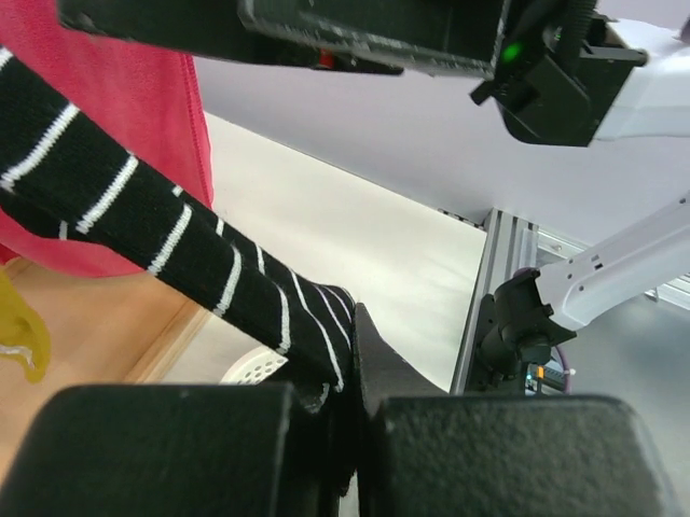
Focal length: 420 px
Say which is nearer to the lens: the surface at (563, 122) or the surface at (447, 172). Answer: The surface at (563, 122), it seems.
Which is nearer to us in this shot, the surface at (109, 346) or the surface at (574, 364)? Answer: The surface at (109, 346), by the look of it.
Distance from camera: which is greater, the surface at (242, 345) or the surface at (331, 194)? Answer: I'd go with the surface at (331, 194).
